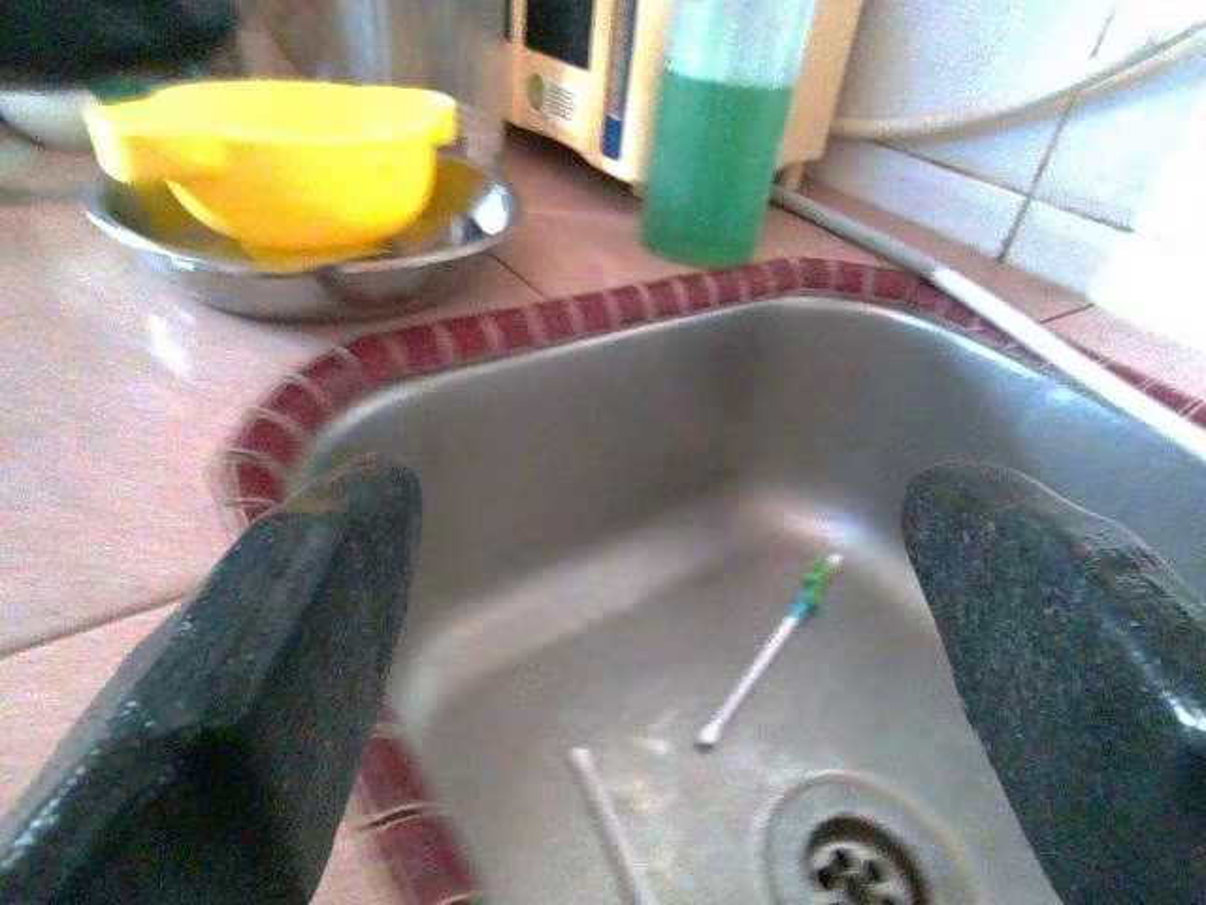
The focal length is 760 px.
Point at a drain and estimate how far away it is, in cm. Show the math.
Pixel: (848, 843)
Endpoints: (765, 839), (943, 839)
Size in pixels = 943 - 765 = 178 px
Real size ≈ 7.6 cm
Distance from the camera = focal length * real size / size in pixels = 760 * 7.6 / 178 = 32.4 cm
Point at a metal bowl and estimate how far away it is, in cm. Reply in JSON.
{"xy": [428, 259], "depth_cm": 25.7}
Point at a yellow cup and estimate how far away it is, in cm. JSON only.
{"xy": [283, 164], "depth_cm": 26.2}
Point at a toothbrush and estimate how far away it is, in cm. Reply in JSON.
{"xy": [805, 602], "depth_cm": 39.6}
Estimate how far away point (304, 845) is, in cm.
6.6
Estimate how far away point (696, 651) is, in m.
0.370
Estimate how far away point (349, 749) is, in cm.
7.3
